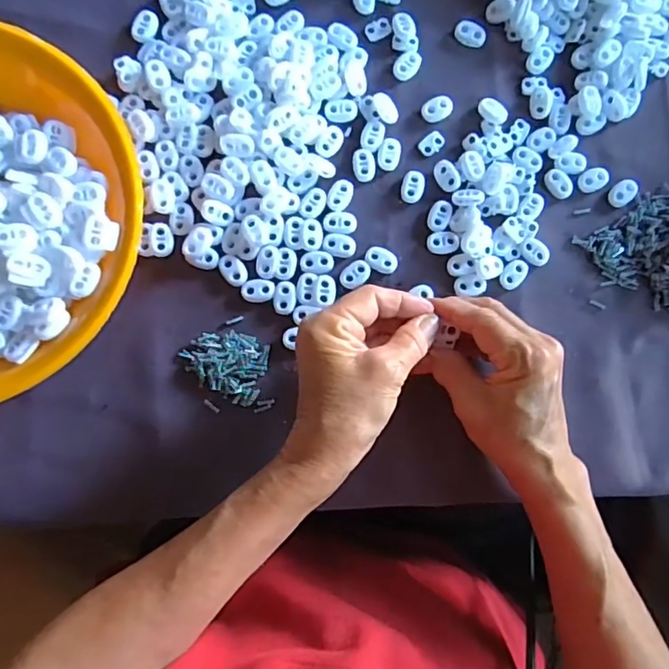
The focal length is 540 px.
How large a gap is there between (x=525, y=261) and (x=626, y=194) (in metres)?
0.09

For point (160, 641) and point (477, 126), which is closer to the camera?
point (160, 641)

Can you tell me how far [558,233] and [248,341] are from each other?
9.06 inches

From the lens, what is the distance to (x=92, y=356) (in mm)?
378

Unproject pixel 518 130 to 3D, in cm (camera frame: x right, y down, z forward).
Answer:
(13.5, -14.7, 38.4)

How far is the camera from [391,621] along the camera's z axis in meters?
0.32

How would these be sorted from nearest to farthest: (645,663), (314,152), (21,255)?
(645,663) → (21,255) → (314,152)

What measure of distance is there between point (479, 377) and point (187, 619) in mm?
203

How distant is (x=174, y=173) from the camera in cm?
39.2

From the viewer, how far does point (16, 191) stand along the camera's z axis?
1.188 ft

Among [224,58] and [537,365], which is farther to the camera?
[224,58]

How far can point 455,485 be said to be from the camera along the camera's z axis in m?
0.36

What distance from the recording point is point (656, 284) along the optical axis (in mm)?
362

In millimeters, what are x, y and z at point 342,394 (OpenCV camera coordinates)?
(6, 31, 281)

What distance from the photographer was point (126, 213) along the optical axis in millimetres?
359

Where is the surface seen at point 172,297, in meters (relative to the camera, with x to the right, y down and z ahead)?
(-0.107, -0.025, 0.385)

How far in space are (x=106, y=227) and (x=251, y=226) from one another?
0.283ft

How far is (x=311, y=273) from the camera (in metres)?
0.38

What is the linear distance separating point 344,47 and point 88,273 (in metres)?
0.23

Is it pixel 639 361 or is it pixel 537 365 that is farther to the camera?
pixel 639 361

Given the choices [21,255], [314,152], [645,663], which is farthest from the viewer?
[314,152]

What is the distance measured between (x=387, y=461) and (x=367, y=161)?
20.8cm

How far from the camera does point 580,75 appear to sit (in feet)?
1.27
